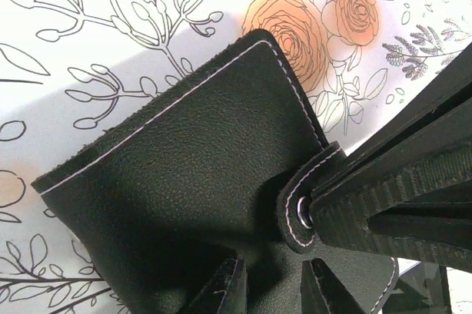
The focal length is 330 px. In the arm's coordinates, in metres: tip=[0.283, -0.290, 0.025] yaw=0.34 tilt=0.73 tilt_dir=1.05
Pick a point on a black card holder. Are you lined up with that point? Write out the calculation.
Black card holder: at (162, 195)
Where the gripper would land if it went straight down: (258, 268)
Error right in the picture ≈ -0.030 m
Error up in the picture ≈ 0.024 m
Picture right, in the arm's axes = (cos(yaw), sin(yaw)) = (cos(0.34), sin(0.34)) = (0.943, 0.333)
Picture up, in the arm's axes = (-sin(yaw), cos(yaw)) = (-0.333, 0.943)
Move = error right × picture right + error up × picture up = -0.030 × (0.943, 0.333) + 0.024 × (-0.333, 0.943) = (-0.036, 0.013) m
Goal = tip + move = (0.283, -0.290) + (-0.036, 0.013) = (0.247, -0.277) m
Length of the move = √((-0.036)² + 0.013²) = 0.038 m
Lined up (within 0.02 m)? 0.038 ≥ 0.02, so no
